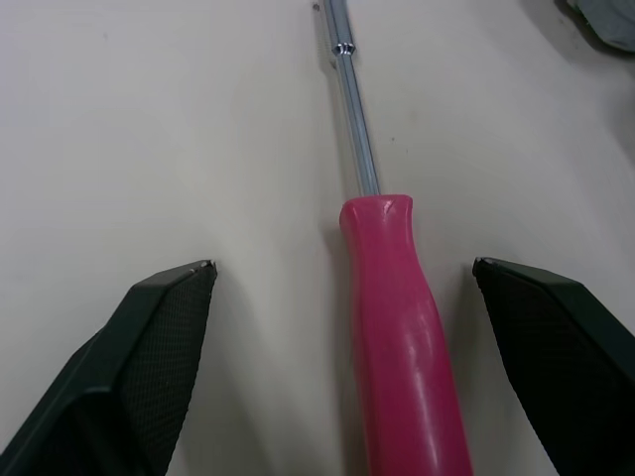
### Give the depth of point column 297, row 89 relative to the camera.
It's 0.137 metres away.

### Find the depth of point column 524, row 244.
0.117 metres, roughly.

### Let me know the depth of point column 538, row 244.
Roughly 0.117 metres from the viewpoint.

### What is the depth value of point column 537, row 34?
Depth: 0.152 metres.

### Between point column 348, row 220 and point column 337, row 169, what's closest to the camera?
Point column 348, row 220, it seems.

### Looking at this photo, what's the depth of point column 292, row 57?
Somewhere near 0.142 metres.

